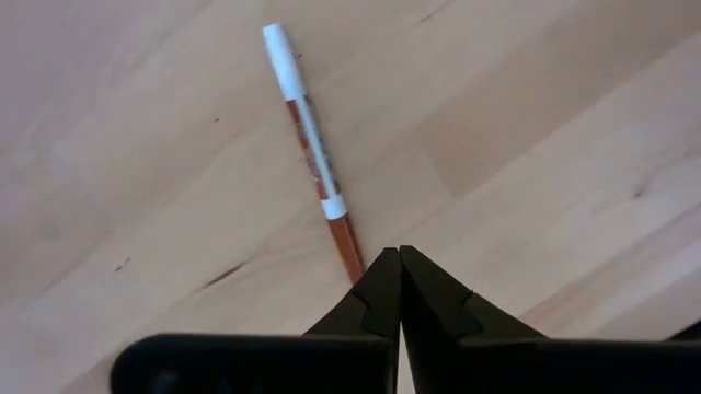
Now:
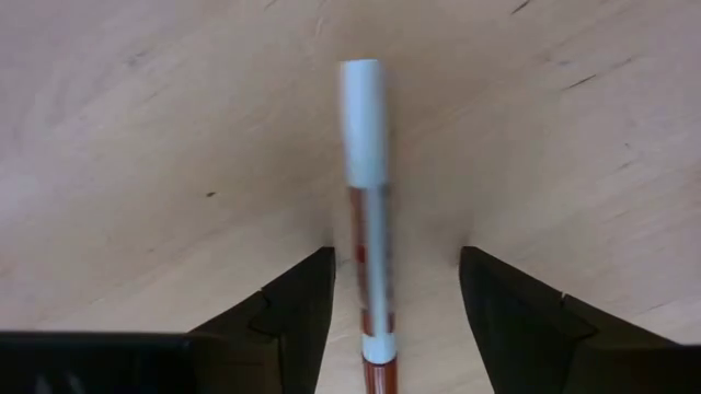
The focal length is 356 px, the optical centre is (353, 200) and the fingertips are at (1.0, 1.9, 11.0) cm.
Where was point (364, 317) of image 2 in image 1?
[319, 187]
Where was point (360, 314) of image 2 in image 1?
[316, 186]
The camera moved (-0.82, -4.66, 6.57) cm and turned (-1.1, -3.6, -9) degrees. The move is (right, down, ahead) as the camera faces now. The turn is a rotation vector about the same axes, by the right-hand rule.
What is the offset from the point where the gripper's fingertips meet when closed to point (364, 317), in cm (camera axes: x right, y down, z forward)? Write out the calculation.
Match in image 1: (319, 187)
Lens distortion: small
With the camera's turn undone = (319, 187) rotated by (1.1, 3.6, 9) degrees = (344, 177)
Disparity in y = 177 − 317 = -140 px
Pixels from centre = 177 − 200 = -23 px
Depth = (focal length × move down − pixels from centre × move ahead) ÷ disparity = (356 × (-4.66) − (-23) × 6.57) ÷ (-140) = (-1658.96 − (-151.11)) ÷ (-140) = -1507.85 ÷ (-140) = 10.8 cm
Right of the camera = (x − centre x) × depth ÷ focal length = (364 − 353) × 10.8 ÷ 356 = 0.3 cm
Down from the camera = (y − centre y) × depth ÷ focal length = (317 − 200) × 10.8 ÷ 356 = 3.5 cm
Offset = (right, down, depth) − fingertips = (0.3, 3.5, 10.8) − (1.0, 1.9, 11.0) = (-0.7, 1.6, -0.2) cm
Would the fingertips close on that exact spot? maybe
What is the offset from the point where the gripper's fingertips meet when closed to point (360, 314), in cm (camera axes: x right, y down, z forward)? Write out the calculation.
Match in image 1: (316, 186)
Lens distortion: small
With the camera's turn undone = (316, 186) rotated by (1.1, 3.6, 9) degrees = (342, 175)
Disparity in y = 175 − 314 = -139 px
Pixels from centre = 175 − 200 = -25 px
Depth = (focal length × move down − pixels from centre × move ahead) ÷ disparity = (356 × (-4.66) − (-25) × 6.57) ÷ (-139) = (-1658.96 − (-164.25)) ÷ (-139) = -1494.71 ÷ (-139) = 10.8 cm
Right of the camera = (x − centre x) × depth ÷ focal length = (360 − 353) × 10.8 ÷ 356 = 0.2 cm
Down from the camera = (y − centre y) × depth ÷ focal length = (314 − 200) × 10.8 ÷ 356 = 3.5 cm
Offset = (right, down, depth) − fingertips = (0.2, 3.5, 10.8) − (1.0, 1.9, 11.0) = (-0.8, 1.6, -0.2) cm
Would the fingertips close on that exact spot? maybe
